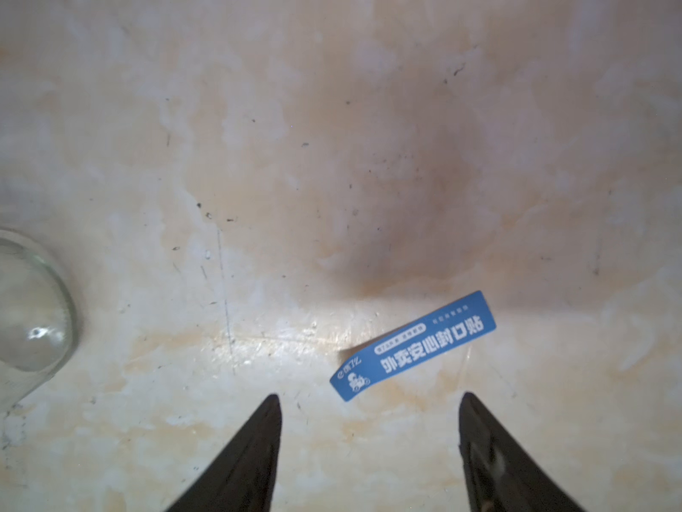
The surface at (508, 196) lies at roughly 0.115 m from the camera.
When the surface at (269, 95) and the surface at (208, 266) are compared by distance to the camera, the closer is the surface at (269, 95).
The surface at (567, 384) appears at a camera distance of 0.131 m.
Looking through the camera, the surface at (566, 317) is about 0.123 m away.
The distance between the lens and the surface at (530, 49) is 0.102 m.
